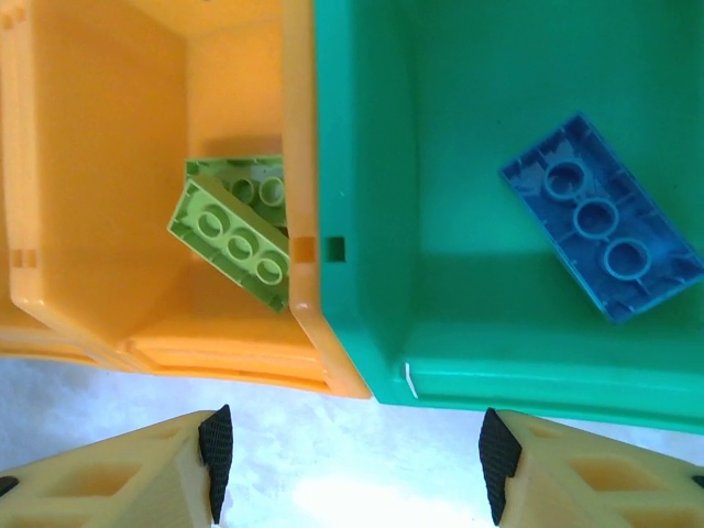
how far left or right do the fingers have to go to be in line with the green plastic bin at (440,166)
right by 1.4 in
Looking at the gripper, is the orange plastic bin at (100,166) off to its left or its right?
left
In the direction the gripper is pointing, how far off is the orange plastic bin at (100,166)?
4.3 in
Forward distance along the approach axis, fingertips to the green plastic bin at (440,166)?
4.3 in
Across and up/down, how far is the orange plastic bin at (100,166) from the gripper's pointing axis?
left by 4.1 in / up by 1.3 in
